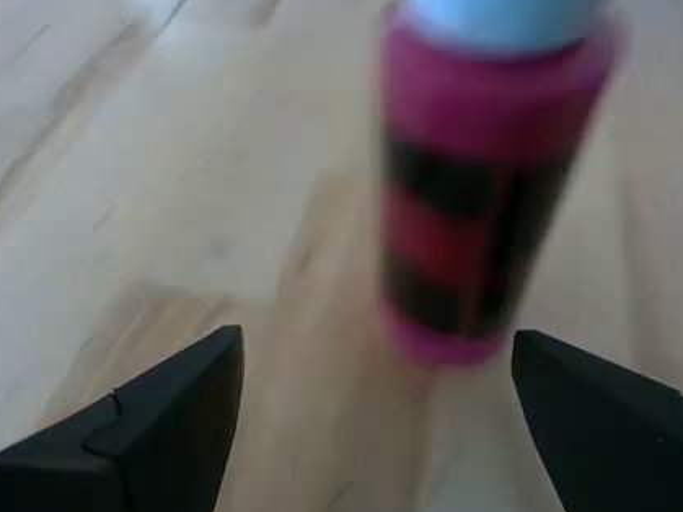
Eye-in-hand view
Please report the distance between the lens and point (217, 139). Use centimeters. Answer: 18 cm
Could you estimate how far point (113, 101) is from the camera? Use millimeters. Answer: 190 mm
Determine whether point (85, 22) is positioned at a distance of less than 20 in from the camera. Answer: yep
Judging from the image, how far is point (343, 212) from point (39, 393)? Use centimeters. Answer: 9 cm
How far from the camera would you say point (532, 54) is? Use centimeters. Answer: 7 cm
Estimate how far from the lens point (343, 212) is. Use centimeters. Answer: 15 cm
